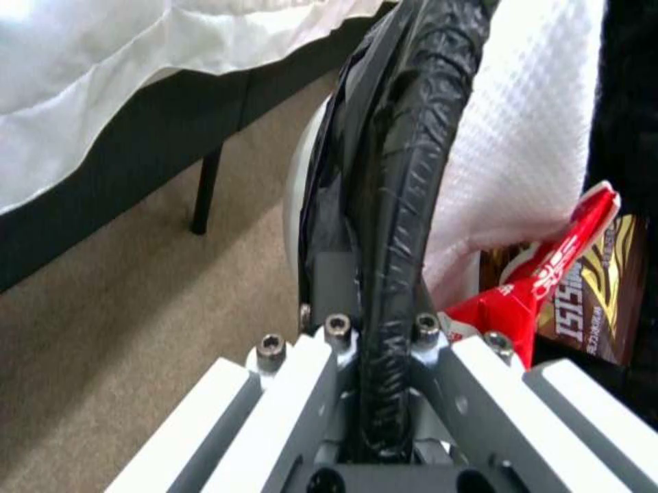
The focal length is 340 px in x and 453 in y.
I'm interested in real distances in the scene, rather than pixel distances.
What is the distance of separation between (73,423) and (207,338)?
17.6 cm

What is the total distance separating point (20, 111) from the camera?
0.133 metres

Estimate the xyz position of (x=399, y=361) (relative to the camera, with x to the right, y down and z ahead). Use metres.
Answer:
(0.019, 0.023, 0.087)

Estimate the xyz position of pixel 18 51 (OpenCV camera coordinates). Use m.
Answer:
(-0.111, -0.052, 0.118)

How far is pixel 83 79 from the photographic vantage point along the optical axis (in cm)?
15.3

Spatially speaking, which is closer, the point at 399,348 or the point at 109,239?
the point at 399,348

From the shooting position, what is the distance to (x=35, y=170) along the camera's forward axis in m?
0.152

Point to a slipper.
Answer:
(521,137)

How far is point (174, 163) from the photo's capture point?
1.234 feet

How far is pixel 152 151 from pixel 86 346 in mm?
252

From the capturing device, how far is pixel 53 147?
6.07 inches

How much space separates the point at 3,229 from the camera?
234 mm

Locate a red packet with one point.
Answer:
(548,287)

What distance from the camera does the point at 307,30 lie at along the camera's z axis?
0.336m

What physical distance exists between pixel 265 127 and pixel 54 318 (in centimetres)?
52.0

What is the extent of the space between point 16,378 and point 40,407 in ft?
0.126

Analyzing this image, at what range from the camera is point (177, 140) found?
0.355 metres

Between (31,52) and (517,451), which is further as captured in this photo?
(31,52)

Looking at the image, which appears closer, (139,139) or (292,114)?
(139,139)
